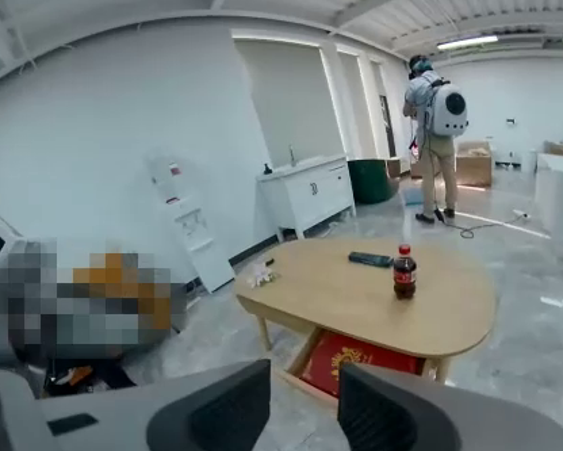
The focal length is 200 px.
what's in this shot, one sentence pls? A gripper's dark jaws face a rounded wooden table with an open drawer holding something red, while a person wearing a white backpack stands farther back in a white-walled room.
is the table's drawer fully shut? No, it's pulled open.
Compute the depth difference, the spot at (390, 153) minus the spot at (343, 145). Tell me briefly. by 0.9 m
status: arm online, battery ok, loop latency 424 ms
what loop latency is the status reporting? 424 ms
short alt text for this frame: Gripper view of wooden table with open drawer
